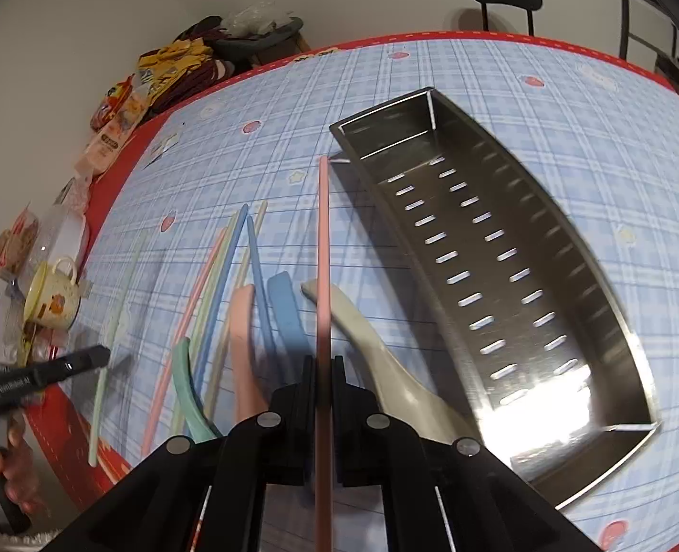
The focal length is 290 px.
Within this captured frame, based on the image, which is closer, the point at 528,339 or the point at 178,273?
the point at 528,339

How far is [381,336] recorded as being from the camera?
0.567ft

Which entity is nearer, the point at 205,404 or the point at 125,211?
the point at 205,404

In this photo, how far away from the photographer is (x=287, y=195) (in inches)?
9.88

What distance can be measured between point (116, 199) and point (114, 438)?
16.76 inches

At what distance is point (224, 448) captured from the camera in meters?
0.060

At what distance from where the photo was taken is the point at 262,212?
0.819 feet

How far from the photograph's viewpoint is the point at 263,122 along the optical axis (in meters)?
0.328

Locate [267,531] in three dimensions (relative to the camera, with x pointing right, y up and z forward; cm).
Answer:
(-4.4, -16.8, 13.4)

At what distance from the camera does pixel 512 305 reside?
153 millimetres

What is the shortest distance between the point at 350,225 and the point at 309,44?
1.136 metres

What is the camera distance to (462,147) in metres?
0.203

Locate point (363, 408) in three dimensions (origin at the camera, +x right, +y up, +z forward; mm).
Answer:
(8, -42, 87)

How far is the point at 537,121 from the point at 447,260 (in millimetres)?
183

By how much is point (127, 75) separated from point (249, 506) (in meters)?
1.148

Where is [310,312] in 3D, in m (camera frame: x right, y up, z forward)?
(-0.019, -0.024, 0.195)

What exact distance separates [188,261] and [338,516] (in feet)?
0.827

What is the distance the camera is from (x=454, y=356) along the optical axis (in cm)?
11.9

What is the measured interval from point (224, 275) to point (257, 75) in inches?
16.20

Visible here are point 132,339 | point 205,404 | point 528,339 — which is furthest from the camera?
point 132,339

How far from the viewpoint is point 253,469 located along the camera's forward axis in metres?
0.054

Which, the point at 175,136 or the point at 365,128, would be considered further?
the point at 175,136

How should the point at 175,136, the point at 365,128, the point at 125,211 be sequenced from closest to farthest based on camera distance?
the point at 365,128
the point at 125,211
the point at 175,136
